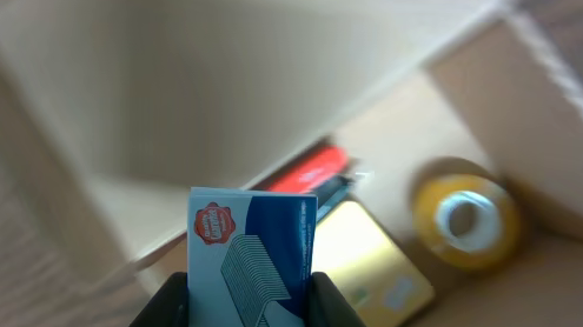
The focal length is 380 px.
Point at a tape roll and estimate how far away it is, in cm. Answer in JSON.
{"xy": [466, 215], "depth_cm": 23.4}
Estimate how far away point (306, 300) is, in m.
0.083
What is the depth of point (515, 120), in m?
0.192
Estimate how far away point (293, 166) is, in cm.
23.6
